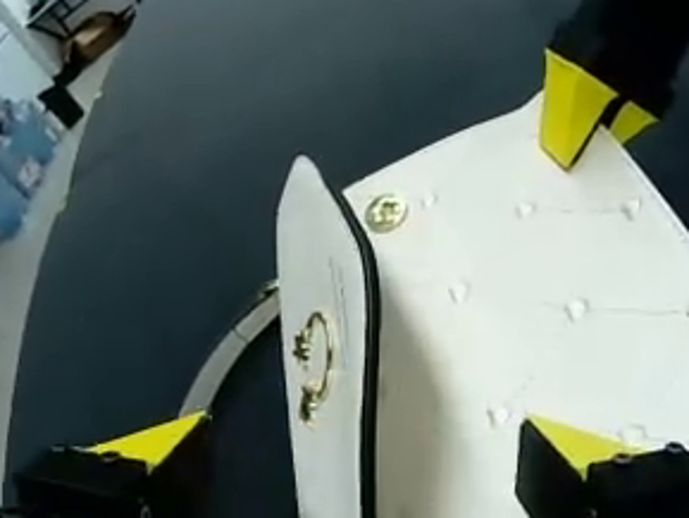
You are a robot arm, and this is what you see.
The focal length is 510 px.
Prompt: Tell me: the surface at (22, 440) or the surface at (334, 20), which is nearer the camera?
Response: the surface at (22, 440)

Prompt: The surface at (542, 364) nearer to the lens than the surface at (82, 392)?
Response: yes

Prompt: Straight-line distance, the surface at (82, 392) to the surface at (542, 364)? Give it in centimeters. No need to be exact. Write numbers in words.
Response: thirty centimetres

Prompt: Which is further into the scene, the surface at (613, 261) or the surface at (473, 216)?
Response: the surface at (473, 216)

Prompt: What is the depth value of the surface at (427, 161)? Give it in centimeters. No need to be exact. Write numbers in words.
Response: twenty-one centimetres

